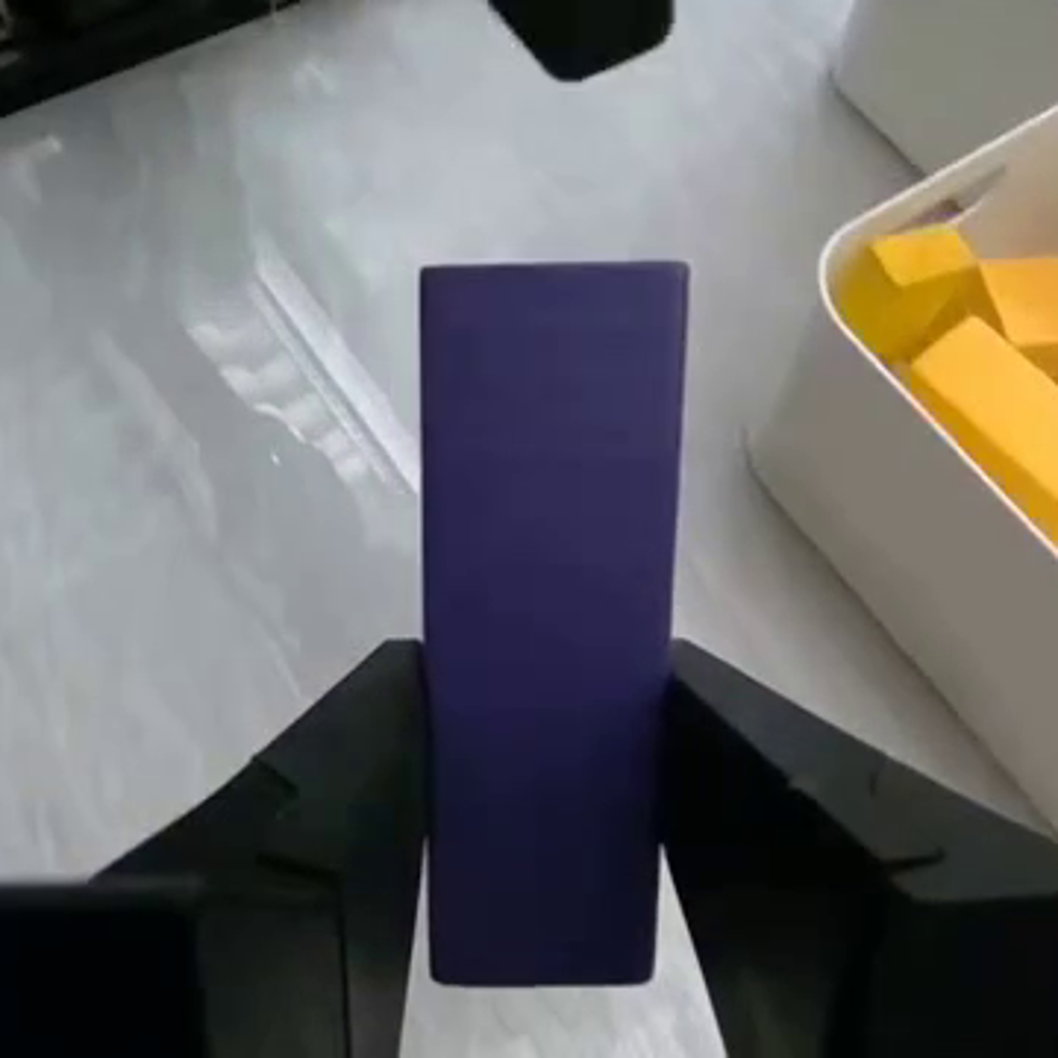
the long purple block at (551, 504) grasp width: 2.4 cm
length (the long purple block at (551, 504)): 7.2 cm
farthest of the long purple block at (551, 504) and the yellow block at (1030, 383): the yellow block
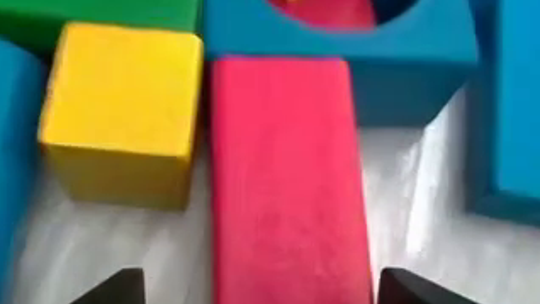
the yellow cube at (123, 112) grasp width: 3.1 cm
